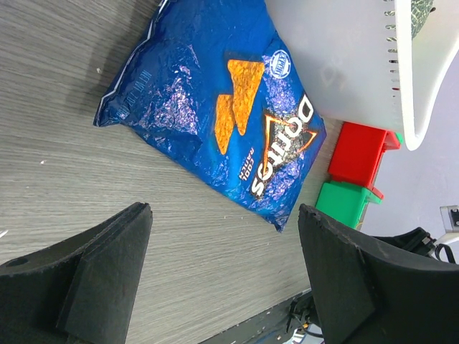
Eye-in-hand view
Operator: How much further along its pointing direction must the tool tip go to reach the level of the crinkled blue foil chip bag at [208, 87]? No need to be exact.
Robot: 11 cm
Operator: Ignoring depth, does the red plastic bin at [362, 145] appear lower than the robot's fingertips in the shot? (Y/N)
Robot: N
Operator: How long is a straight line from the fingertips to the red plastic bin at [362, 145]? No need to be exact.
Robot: 42 cm
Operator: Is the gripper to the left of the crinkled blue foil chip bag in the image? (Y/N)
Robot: N
